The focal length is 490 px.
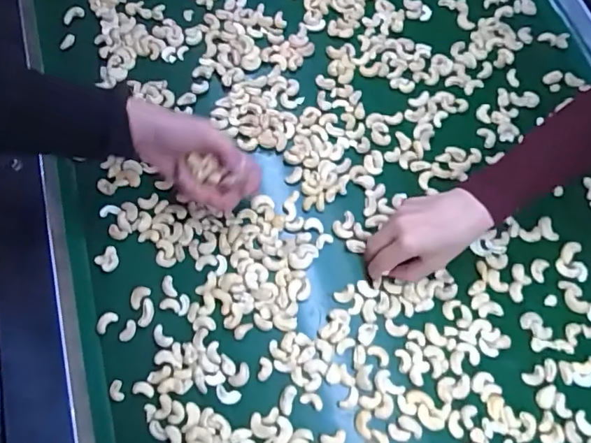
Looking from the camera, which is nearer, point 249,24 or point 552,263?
point 552,263

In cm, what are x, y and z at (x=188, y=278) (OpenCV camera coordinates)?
(-11.3, 6.0, 50.7)

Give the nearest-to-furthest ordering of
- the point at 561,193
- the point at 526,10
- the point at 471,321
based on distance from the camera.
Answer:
1. the point at 471,321
2. the point at 561,193
3. the point at 526,10

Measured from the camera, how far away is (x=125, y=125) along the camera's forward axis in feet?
1.528

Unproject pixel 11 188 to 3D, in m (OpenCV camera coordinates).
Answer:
(-0.323, -0.038, 0.536)

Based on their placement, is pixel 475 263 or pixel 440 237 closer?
pixel 440 237

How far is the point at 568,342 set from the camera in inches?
20.23

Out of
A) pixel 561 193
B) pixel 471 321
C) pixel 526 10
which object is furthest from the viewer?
pixel 526 10

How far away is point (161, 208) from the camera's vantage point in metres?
0.529

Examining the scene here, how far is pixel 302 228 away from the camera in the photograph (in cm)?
53.3

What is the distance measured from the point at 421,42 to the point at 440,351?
375 millimetres

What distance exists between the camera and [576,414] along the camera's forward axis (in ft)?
1.604

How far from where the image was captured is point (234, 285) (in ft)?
1.656

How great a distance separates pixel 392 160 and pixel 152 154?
27.0 centimetres

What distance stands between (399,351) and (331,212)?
0.532ft

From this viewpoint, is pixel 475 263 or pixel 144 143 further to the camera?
pixel 475 263

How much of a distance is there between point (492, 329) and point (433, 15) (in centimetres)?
39.9

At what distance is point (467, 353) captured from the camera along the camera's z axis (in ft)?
1.645

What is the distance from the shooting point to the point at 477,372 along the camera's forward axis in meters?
0.495

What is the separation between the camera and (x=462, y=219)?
0.451 metres

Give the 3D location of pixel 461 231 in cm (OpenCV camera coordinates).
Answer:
(15.2, 0.9, 45.7)

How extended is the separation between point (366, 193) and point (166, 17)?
1.112ft

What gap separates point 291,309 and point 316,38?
337 millimetres
